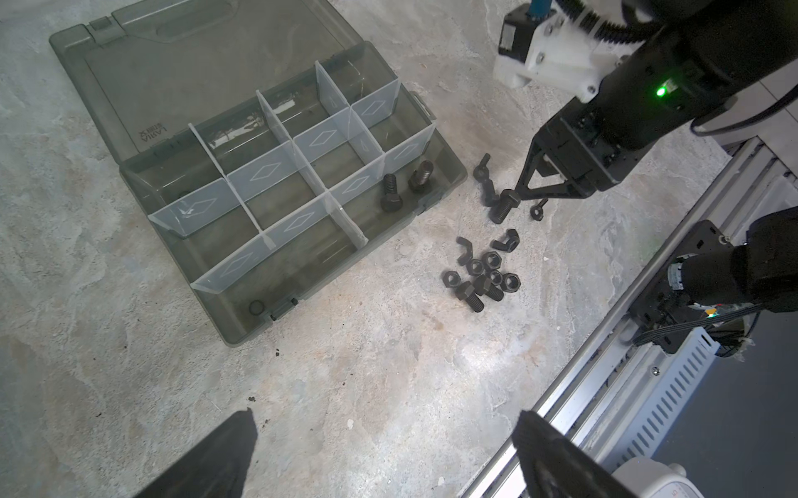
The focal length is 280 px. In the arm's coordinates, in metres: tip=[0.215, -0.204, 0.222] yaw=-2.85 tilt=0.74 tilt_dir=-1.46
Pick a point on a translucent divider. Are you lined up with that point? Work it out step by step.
Translucent divider: at (372, 108)
Where the gripper would land if lowered straight down: (355, 365)
Offset right in the image: about 0.010 m
Offset up in the image: about 0.273 m
Image right, in the arm's axes = (cos(yaw), sin(yaw)) = (cos(-2.85), sin(-2.85)) = (-0.958, -0.287)
Image up, in the arm's axes = (-sin(yaw), cos(yaw)) = (0.287, -0.958)
Move = offset right * image right + offset up * image up = 0.010 * (-0.958, -0.287) + 0.273 * (0.287, -0.958) = (0.069, -0.264) m
Target = tip + move = (0.215, -0.204) + (0.069, -0.264) = (0.284, -0.468) m
Length of the move = sqrt(0.069^2 + (-0.264)^2) = 0.273 m
Lined up (within 0.02 m)? 0.273 >= 0.02, so no
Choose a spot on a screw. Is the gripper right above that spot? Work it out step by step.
Screw: at (505, 198)
Where the gripper would land if lowered straight down: (355, 365)
Offset right in the image: about 0.184 m
Offset up in the image: about 0.188 m
Image right, in the arm's axes = (cos(yaw), sin(yaw)) = (cos(-2.85), sin(-2.85)) = (-0.958, -0.287)
Image up, in the arm's axes = (-sin(yaw), cos(yaw)) = (0.287, -0.958)
Move = offset right * image right + offset up * image up = 0.184 * (-0.958, -0.287) + 0.188 * (0.287, -0.958) = (-0.122, -0.233) m
Target = tip + move = (0.215, -0.204) + (-0.122, -0.233) = (0.093, -0.437) m
Length of the move = sqrt((-0.122)^2 + (-0.233)^2) = 0.263 m
Lined up (within 0.02 m)? 0.263 >= 0.02, so no
